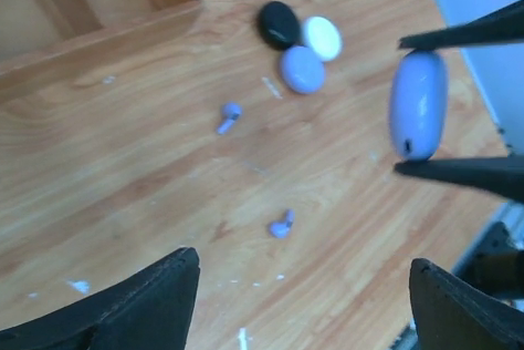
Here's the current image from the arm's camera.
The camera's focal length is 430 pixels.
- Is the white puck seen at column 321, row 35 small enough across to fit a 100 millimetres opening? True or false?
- true
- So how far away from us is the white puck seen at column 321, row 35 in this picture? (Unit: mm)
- 461 millimetres
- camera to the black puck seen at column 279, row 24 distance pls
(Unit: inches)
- 16.9 inches
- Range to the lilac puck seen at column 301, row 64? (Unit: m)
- 0.434 metres
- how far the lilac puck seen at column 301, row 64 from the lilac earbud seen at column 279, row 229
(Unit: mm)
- 170 millimetres
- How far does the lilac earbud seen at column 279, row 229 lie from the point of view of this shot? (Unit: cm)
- 39.4 centimetres
